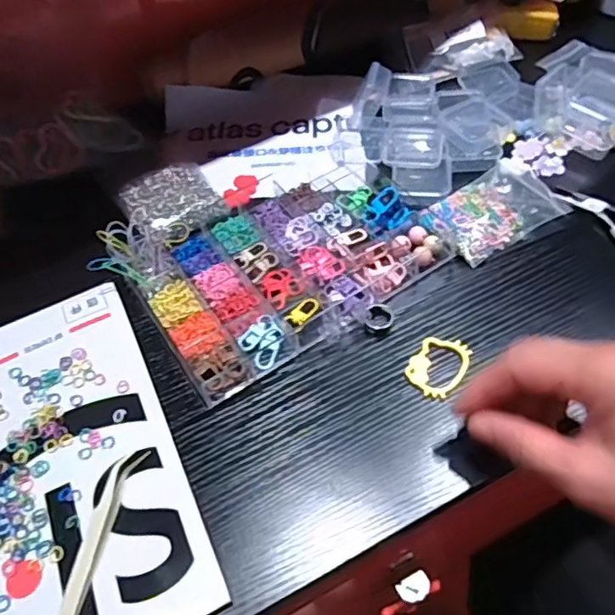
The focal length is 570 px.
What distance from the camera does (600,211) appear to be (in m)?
0.426

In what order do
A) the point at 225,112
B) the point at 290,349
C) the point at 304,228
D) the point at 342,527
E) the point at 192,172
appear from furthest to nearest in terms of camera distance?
the point at 225,112 → the point at 192,172 → the point at 304,228 → the point at 290,349 → the point at 342,527

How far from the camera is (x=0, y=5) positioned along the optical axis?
46.7 centimetres

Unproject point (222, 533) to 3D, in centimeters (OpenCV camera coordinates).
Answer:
(-4.7, 12.5, 31.6)

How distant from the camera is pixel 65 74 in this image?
0.499 m

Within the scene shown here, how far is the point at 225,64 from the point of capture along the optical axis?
54.0 cm

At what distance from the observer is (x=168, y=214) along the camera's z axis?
17.60 inches

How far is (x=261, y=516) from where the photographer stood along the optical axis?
323 millimetres

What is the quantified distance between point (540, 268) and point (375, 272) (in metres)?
0.117

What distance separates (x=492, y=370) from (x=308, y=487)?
0.125 meters

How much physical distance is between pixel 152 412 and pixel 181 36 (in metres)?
0.357

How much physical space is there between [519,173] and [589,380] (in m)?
0.245

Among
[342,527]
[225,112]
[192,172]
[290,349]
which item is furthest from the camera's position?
[225,112]

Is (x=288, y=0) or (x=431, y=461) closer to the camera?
(x=431, y=461)

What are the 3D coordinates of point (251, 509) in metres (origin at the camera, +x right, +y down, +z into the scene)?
(-0.032, 0.114, 0.325)

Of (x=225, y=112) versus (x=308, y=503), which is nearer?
(x=308, y=503)

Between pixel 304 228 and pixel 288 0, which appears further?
pixel 288 0

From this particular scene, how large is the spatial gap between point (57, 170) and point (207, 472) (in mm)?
309

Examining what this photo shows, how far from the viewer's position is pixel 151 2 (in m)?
0.518

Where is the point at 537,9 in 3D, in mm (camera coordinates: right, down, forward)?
(223, -288, 555)

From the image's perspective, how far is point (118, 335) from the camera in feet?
1.301

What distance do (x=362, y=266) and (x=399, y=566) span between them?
0.201 metres

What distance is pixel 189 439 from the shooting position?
1.151ft
